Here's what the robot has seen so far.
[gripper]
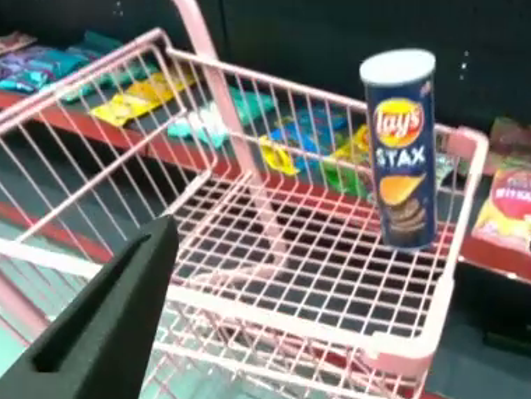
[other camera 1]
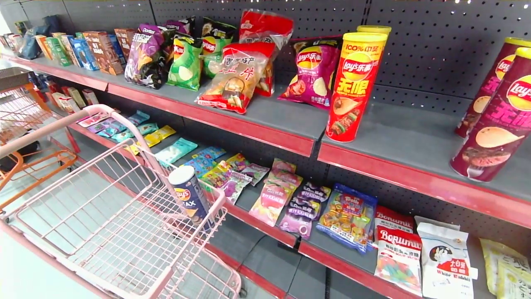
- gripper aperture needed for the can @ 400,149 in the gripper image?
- ~6.1 cm.
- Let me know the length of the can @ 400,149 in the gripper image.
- ~20.6 cm.
